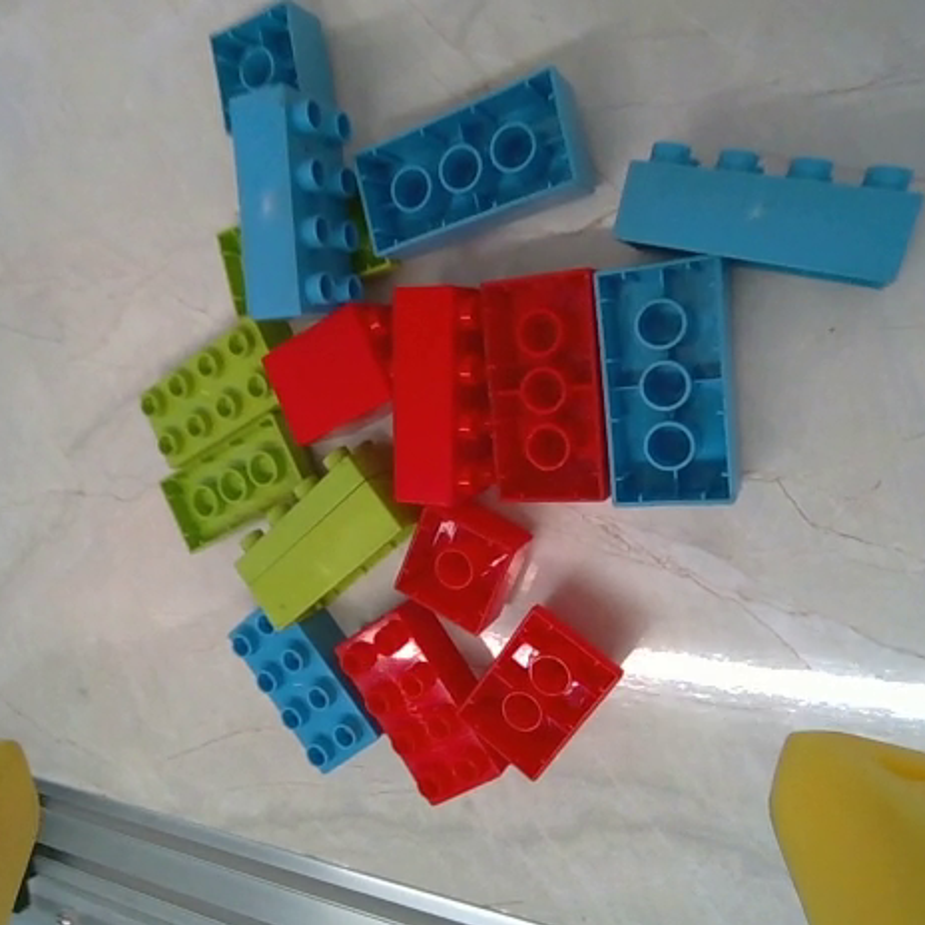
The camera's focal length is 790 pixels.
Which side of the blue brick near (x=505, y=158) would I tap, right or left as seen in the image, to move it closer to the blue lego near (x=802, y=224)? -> Left.
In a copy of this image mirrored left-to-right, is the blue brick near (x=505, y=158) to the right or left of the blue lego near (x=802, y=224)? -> Right.
